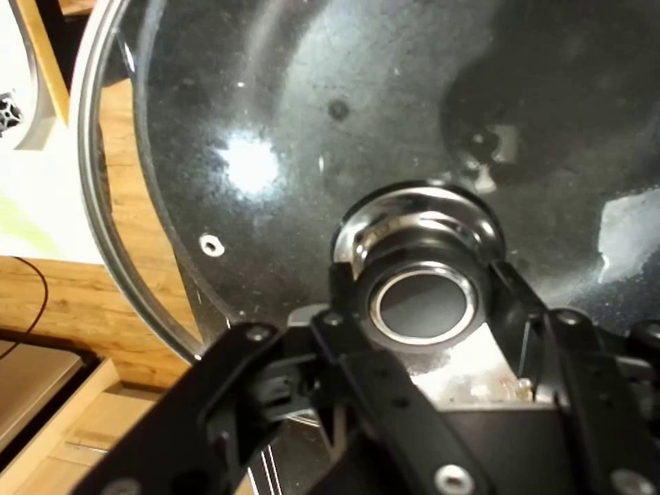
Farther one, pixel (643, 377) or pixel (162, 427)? pixel (643, 377)
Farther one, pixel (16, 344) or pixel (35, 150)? pixel (16, 344)
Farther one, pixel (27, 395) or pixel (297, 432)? pixel (27, 395)
